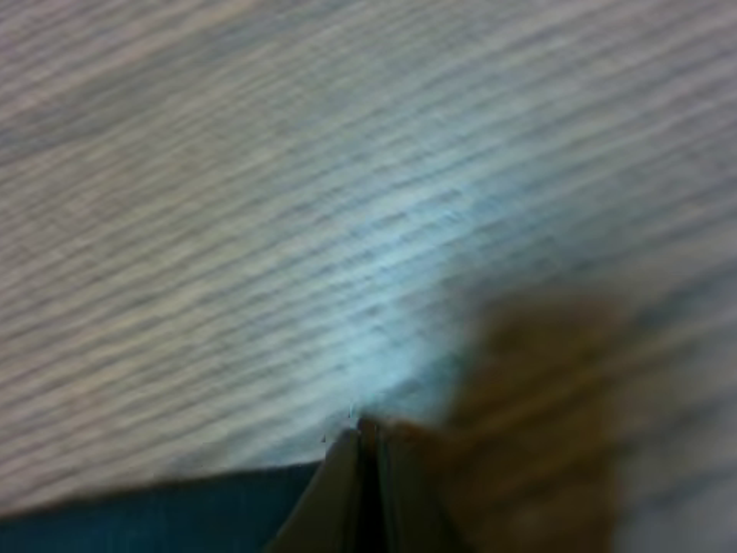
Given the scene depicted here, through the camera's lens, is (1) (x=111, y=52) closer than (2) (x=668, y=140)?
No

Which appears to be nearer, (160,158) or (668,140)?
(668,140)

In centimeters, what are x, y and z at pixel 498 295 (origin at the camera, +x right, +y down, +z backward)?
(2.5, 0.4, -9.7)

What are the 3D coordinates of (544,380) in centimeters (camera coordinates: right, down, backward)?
(3.3, 2.0, -9.4)

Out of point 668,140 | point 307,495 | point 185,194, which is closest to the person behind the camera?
point 307,495

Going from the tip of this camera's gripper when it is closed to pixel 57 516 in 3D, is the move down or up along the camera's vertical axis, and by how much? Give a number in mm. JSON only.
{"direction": "down", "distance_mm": 21}

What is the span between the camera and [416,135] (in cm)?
10.3

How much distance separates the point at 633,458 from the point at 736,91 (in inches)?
2.76

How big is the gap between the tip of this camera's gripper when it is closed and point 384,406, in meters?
0.010

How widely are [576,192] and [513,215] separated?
0.041ft

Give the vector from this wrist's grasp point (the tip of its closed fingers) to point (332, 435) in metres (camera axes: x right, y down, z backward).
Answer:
(-0.007, -0.002, -0.007)

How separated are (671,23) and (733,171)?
0.031 meters

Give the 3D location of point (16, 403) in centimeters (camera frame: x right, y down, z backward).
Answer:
(-8.5, 3.1, -12.0)

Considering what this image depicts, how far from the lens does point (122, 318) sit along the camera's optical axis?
0.115 meters

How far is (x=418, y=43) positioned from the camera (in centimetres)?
10.5

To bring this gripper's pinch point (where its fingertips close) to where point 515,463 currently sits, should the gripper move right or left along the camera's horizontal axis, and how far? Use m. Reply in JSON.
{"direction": "right", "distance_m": 0.028}

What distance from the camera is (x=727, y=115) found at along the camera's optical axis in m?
0.091

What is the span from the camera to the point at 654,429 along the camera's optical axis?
0.089 meters

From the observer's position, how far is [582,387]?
92 millimetres

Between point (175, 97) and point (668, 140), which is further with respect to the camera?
point (175, 97)

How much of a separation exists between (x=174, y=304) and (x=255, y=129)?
0.143 feet

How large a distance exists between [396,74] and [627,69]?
45 millimetres

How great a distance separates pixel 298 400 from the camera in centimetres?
10.4

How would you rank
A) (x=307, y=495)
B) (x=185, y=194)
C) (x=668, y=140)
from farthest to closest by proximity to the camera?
(x=185, y=194), (x=668, y=140), (x=307, y=495)

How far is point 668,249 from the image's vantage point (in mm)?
91

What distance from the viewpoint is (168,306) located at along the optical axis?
0.371 feet
